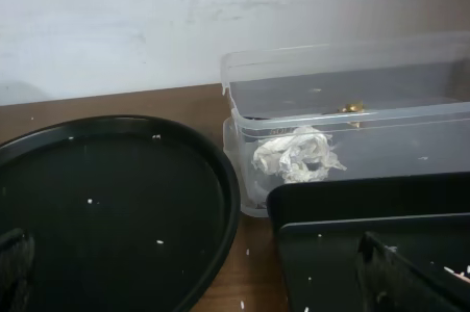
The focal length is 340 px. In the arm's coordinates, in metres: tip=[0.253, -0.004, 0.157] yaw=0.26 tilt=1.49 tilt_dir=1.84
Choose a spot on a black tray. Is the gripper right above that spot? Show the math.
Black tray: at (114, 185)
Spot straight below the gripper: below the picture
Error right in the picture ~ -0.111 m
Error up in the picture ~ 0.237 m
Picture right, in the arm's axes = (cos(yaw), sin(yaw)) = (cos(0.26), sin(0.26)) = (0.966, 0.257)
Picture up, in the arm's axes = (-sin(yaw), cos(yaw)) = (-0.257, 0.966)
Move = error right * picture right + error up * picture up = -0.111 * (0.966, 0.257) + 0.237 * (-0.257, 0.966) = (-0.168, 0.200) m
Goal = tip + move = (0.253, -0.004) + (-0.168, 0.200) = (0.085, 0.196) m
Distance to move = sqrt((-0.168)**2 + 0.200**2) = 0.261 m
Lined up (within 0.02 m)? 0.261 >= 0.02, so no
